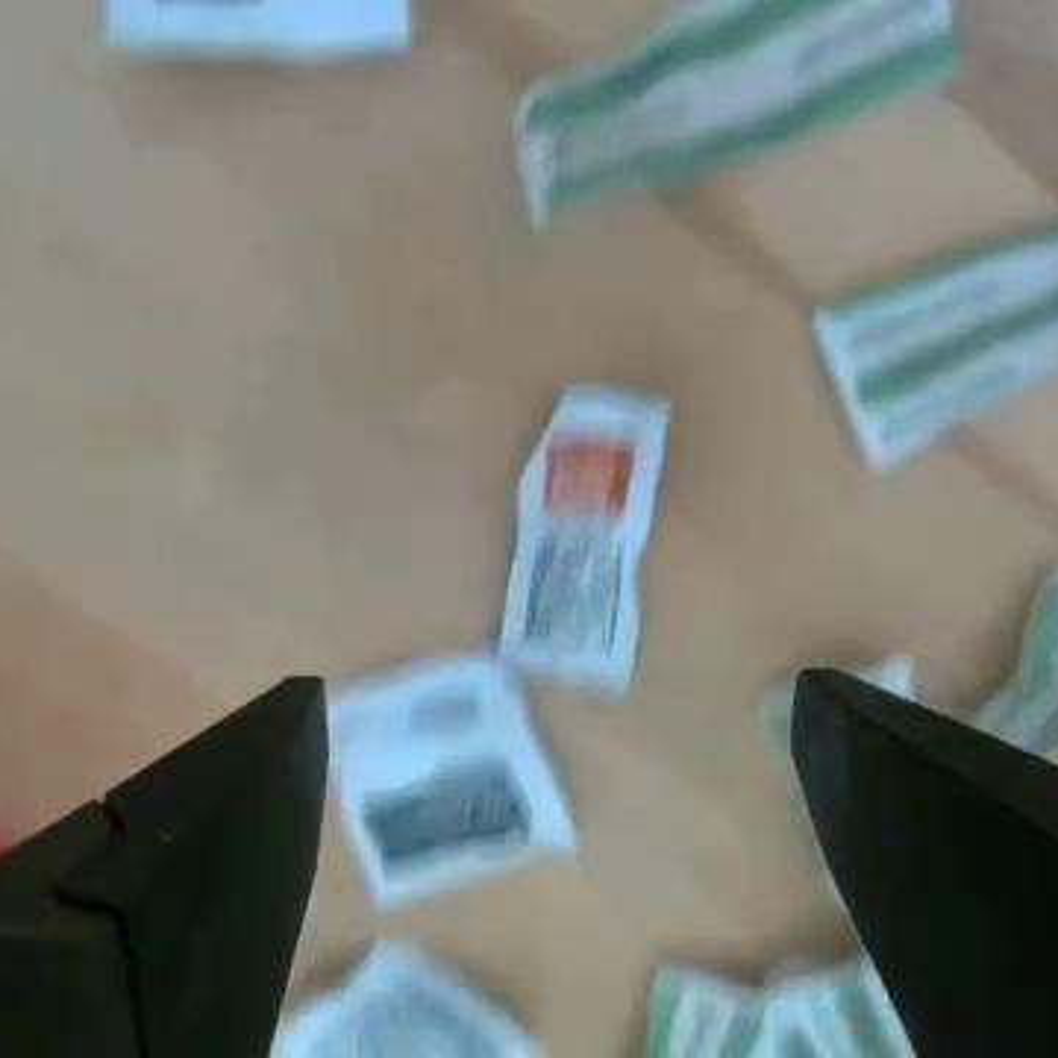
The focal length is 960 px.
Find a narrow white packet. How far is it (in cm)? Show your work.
Position in the image: (592, 471)
Opposite edges: (562, 680), (602, 388)
Size in pixels = sqrt((602 - 562)^2 + (680 - 388)^2) = 295 px
True size: about 6.4 cm
Depth = focal length * true size / size in pixels = 960 * 6.4 / 295 = 20.8 cm
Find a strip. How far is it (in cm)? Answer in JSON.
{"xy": [756, 72], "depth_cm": 17.1}
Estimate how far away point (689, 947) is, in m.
0.232
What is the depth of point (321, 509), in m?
0.200
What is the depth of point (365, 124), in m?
0.178
